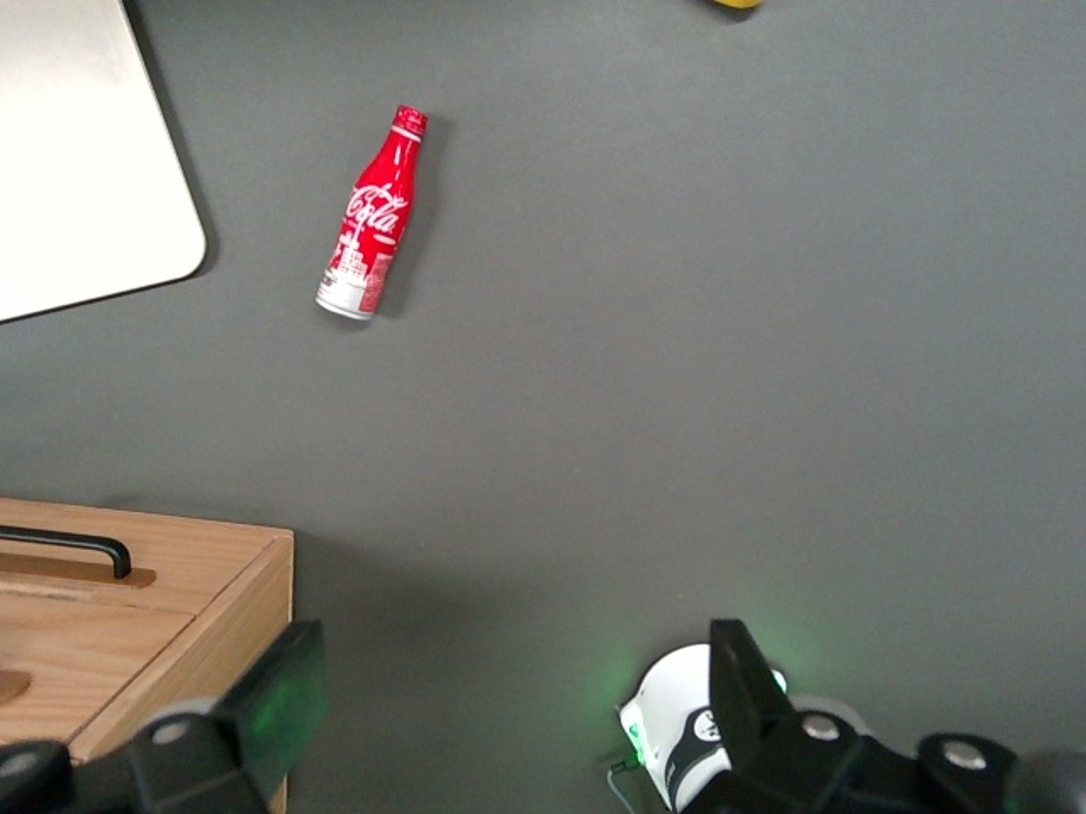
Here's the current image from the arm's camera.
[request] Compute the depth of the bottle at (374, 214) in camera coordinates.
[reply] Close to 56.1 cm.
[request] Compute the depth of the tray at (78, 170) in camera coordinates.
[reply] Close to 58.9 cm.
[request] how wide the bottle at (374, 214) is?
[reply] The bottle at (374, 214): about 5.2 cm.
